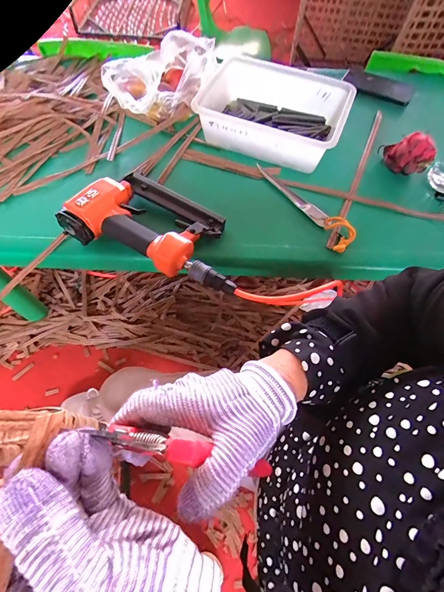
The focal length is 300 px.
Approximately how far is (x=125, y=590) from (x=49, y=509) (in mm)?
43

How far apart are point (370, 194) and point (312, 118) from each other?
0.195 m

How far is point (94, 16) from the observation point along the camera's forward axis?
1.821 m

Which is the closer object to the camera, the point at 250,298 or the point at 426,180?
the point at 250,298

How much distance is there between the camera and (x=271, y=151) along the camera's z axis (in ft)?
1.788

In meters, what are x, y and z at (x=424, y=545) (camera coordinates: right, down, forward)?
(0.104, 0.129, 0.154)

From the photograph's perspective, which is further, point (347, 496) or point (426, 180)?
point (426, 180)

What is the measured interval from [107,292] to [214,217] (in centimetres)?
57.4

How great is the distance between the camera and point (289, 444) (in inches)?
14.47

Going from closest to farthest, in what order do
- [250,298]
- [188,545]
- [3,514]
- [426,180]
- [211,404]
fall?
[3,514] < [188,545] < [211,404] < [250,298] < [426,180]

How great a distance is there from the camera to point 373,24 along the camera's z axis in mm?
1420

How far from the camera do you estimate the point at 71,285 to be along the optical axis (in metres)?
0.959

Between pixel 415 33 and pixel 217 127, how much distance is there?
3.724 feet

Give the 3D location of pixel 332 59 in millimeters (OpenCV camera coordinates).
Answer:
(561, -1200, 1519)

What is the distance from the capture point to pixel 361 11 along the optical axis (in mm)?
1412

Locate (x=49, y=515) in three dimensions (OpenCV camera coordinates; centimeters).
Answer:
(-7.0, 8.9, 12.2)

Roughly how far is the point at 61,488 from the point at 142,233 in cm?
36.5

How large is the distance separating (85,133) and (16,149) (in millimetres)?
130

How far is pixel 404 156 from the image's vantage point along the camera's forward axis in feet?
1.745

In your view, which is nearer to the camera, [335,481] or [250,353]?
[335,481]

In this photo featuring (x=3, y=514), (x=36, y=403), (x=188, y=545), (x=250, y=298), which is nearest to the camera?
(x=3, y=514)

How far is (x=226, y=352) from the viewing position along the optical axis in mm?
891

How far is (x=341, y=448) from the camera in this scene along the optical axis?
230mm
